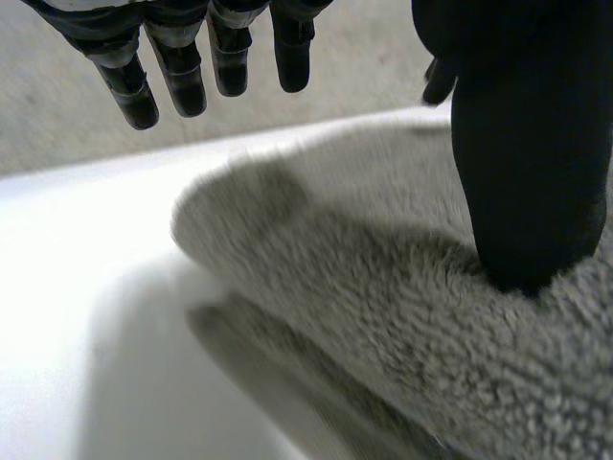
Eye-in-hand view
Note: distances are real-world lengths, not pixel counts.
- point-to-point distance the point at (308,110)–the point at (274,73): 3.7 inches.
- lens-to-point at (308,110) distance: 28.1 inches.
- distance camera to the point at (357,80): 28.6 inches.
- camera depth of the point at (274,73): 25.9 inches.
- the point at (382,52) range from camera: 28.9 inches.
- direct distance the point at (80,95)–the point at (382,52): 21.2 inches.
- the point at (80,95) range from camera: 21.8 inches.
